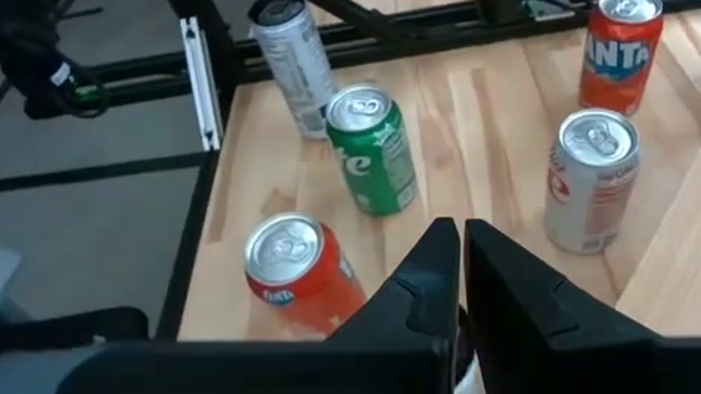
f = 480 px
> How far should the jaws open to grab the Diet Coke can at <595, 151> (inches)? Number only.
2.3
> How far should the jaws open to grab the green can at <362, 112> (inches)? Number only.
2.3
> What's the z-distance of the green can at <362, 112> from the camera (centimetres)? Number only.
38.7
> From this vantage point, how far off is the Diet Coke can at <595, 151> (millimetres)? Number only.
333
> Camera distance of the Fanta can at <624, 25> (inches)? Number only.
16.5
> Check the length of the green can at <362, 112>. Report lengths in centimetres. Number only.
12.6
